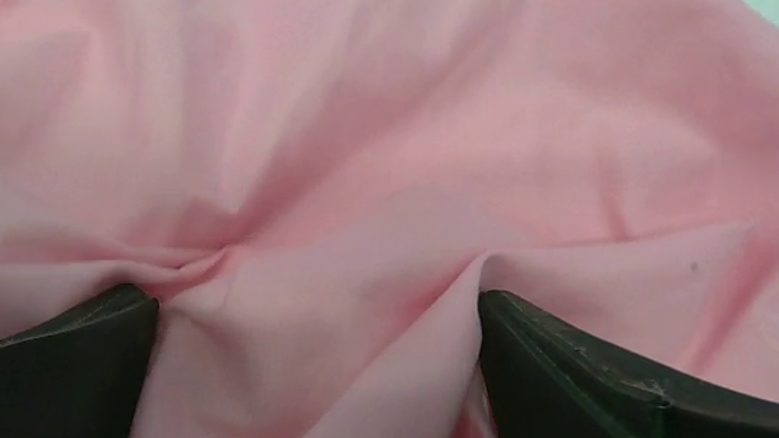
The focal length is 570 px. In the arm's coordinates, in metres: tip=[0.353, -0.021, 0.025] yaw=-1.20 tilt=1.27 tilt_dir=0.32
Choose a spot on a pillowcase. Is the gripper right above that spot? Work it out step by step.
Pillowcase: at (339, 107)
Spot straight below the gripper: (311, 303)
Offset right in the picture ≈ 0.005 m
Offset up in the picture ≈ 0.052 m
Picture right, in the arm's axes = (cos(yaw), sin(yaw)) = (cos(-1.20), sin(-1.20)) = (0.362, -0.932)
Picture up, in the arm's axes = (-sin(yaw), cos(yaw)) = (0.932, 0.362)
Move = offset right × picture right + offset up × picture up = 0.005 × (0.362, -0.932) + 0.052 × (0.932, 0.362) = (0.050, 0.014) m
Goal = tip + move = (0.353, -0.021) + (0.050, 0.014) = (0.403, -0.007) m
Distance to move = √(0.050² + 0.014²) = 0.052 m
Lined up (within 0.02 m)? 0.052 ≥ 0.02, so no
